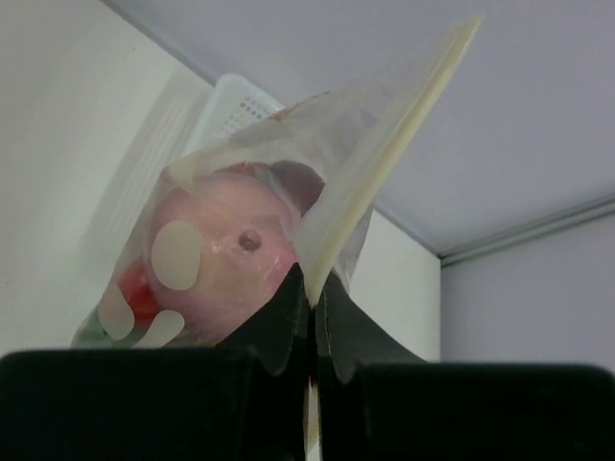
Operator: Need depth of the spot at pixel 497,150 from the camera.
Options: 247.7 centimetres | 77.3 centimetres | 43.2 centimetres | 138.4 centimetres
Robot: 77.3 centimetres
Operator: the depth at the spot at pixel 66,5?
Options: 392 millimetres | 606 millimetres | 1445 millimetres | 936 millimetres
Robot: 606 millimetres
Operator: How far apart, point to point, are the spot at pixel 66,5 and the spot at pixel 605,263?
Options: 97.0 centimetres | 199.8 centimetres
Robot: 97.0 centimetres
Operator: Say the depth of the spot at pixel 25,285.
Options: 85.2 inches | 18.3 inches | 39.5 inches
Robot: 18.3 inches
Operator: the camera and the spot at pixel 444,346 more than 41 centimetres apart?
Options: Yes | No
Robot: Yes
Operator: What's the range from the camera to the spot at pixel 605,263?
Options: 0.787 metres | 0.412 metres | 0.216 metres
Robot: 0.787 metres
